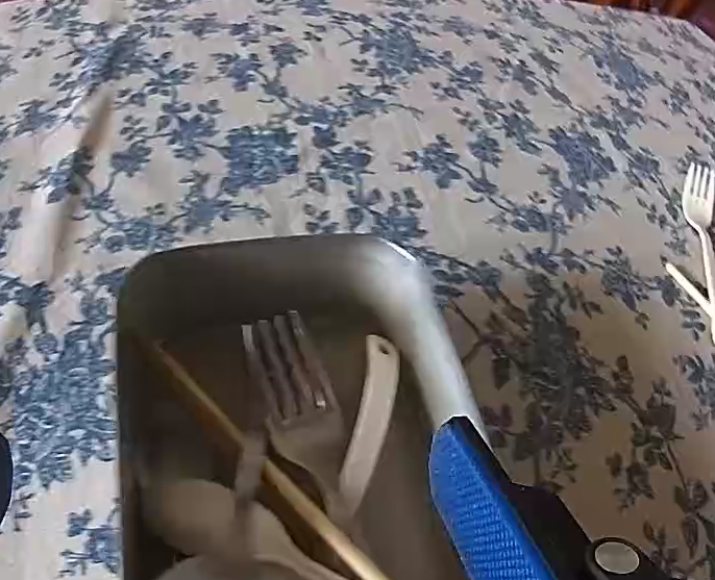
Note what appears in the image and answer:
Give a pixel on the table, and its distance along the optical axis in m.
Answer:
[16, 178], 0.348 m

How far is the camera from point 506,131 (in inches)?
17.53

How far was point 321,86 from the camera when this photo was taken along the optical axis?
0.45m

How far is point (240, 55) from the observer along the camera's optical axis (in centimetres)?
47.2

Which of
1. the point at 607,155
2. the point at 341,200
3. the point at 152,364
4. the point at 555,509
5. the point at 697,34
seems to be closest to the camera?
the point at 555,509

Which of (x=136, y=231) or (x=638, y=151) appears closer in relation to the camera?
(x=136, y=231)

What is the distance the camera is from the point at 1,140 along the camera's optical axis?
0.37 metres

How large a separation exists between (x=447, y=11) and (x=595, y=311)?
0.37 metres

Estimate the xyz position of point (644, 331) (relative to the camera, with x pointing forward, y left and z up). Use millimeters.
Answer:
(335, -163, -24)

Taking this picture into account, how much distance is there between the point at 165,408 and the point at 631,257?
28.5cm

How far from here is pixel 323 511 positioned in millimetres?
221

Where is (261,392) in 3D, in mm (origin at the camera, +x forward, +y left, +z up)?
(245, 37, -40)

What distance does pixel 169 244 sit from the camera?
32.7 centimetres

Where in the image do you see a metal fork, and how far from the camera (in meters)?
[288, 385], 0.247 meters

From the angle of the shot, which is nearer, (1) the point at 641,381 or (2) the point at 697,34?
(1) the point at 641,381

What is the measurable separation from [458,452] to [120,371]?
0.14m

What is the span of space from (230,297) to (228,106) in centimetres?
19.8

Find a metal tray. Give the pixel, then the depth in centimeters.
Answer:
[413, 303], 26.9 centimeters

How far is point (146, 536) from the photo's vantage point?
20.9cm

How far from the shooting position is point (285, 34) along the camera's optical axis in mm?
505
